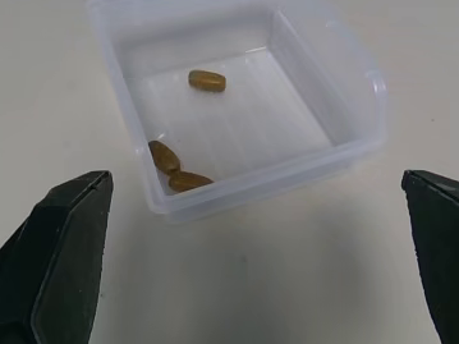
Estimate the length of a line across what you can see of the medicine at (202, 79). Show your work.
Physical size ≈ 2.0 cm
Endpoints: (188, 77), (225, 84)
Apparent size = √((225 − 188)² + (84 − 77)²) = 38 px
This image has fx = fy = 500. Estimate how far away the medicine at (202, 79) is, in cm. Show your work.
Distance = focal length × physical size / apparent size = 500 × 2.0 / 38 = 26.3 cm
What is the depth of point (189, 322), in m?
0.186
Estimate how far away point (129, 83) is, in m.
0.266
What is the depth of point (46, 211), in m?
0.100
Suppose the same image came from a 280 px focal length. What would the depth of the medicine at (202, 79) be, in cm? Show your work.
Distance = focal length × physical size / apparent size = 280 × 2.0 / 38 = 14.7 cm
